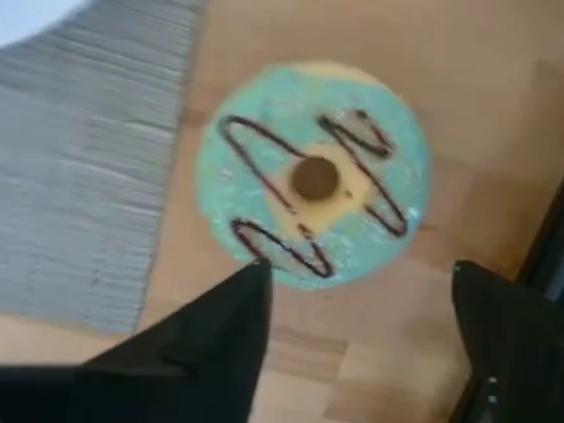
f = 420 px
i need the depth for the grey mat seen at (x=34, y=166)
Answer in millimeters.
About 176 millimeters.
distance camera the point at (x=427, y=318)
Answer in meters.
Looks like 0.195 meters.
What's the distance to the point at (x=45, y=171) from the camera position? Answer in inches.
The depth is 7.0 inches.
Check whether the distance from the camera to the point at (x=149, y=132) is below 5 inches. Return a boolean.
False
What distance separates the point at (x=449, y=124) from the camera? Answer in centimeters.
Roughly 16.5 centimeters from the viewpoint.
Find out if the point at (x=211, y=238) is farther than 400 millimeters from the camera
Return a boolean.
False
